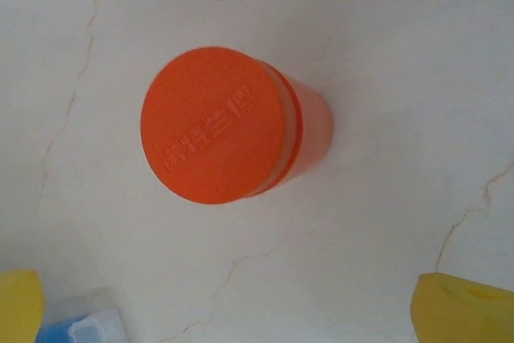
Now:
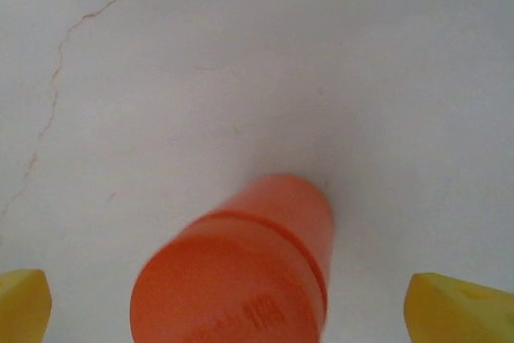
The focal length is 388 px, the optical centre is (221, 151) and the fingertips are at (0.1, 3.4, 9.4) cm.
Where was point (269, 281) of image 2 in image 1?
[245, 75]
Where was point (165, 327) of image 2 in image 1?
[168, 130]
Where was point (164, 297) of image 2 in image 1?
[167, 104]
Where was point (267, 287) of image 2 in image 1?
[244, 80]
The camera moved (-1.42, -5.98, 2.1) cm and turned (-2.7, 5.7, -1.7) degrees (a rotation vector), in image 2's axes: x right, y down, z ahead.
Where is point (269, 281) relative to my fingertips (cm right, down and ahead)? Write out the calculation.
In image 1: (245, 75)
Lens distortion: small
Corrected for the turn = (245, 75) rotated by (2.7, -5.7, 1.7) degrees = (209, 56)
Parallax in y = 56 - 281 = -225 px
Pixels from centre = 56 - 151 = -95 px
Depth = (focal length · move down - pixels from centre · move ahead) / parallax = (388 · (-5.98) - (-95) · 2.1) / (-225) = (-2320.24 - (-199.5)) / (-225) = -2120.74 / (-225) = 9.4 cm
Right of the camera = (x - centre x) · depth / focal length = (269 - 221) · 9.4 / 388 = 1.2 cm
Down from the camera = (y - centre y) · depth / focal length = (281 - 151) · 9.4 / 388 = 3.1 cm
Offset = (right, down, depth) - fingertips = (1.2, 3.1, 9.4) - (0.1, 3.4, 9.4) = (1.1, -0.3, 0.0) cm
Between the fingers? yes
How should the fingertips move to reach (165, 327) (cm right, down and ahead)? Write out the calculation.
In image 1: (168, 130)
Lens distortion: small
Corrected for the turn = (168, 130) rotated by (2.7, -5.7, 1.7) degrees = (129, 109)
Parallax in y = 109 - 327 = -218 px
Pixels from centre = 109 - 151 = -42 px
Depth = (focal length · move down - pixels from centre · move ahead) / parallax = (388 · (-5.98) - (-42) · 2.1) / (-218) = (-2320.24 - (-88.2)) / (-218) = -2232.04 / (-218) = 10.2 cm
Right of the camera = (x - centre x) · depth / focal length = (165 - 221) · 10.2 / 388 = -1.5 cm
Down from the camera = (y - centre y) · depth / focal length = (327 - 151) · 10.2 / 388 = 4.6 cm
Offset = (right, down, depth) - fingertips = (-1.5, 4.6, 10.2) - (0.1, 3.4, 9.4) = (-1.6, 1.2, 0.8) cm
Between the fingers? maybe
